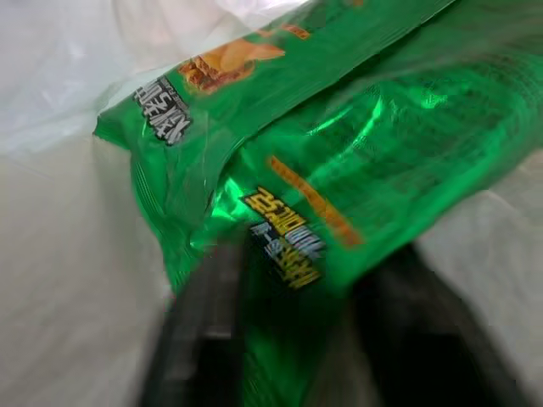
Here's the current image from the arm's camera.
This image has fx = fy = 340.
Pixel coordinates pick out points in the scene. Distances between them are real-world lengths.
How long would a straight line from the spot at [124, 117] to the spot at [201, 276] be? 8.8cm
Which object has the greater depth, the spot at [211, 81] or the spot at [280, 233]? the spot at [211, 81]
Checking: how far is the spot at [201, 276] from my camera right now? 7.2cm
